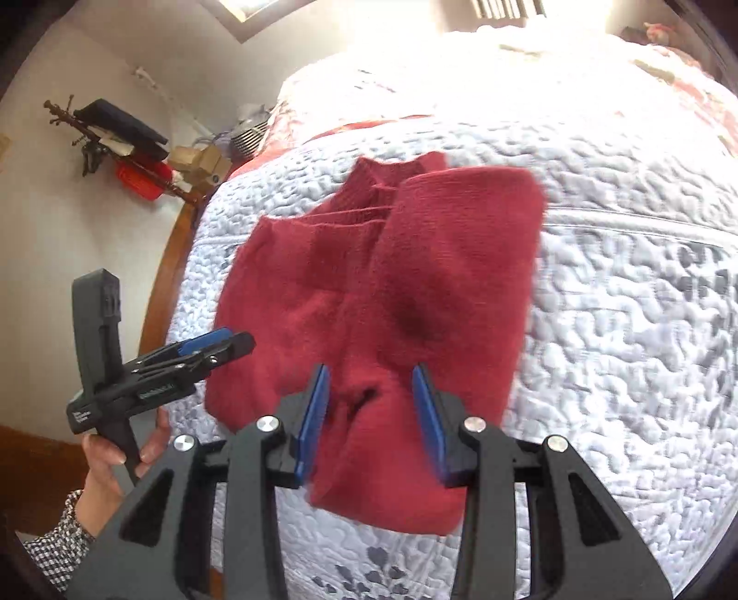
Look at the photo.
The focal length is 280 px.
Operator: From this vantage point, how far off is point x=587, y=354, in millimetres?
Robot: 198
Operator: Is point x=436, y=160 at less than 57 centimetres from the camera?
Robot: Yep
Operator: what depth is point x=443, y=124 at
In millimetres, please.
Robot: 253
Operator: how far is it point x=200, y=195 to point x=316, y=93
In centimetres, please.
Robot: 152.9
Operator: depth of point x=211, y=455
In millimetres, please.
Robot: 69
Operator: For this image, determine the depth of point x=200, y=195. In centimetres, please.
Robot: 183.0
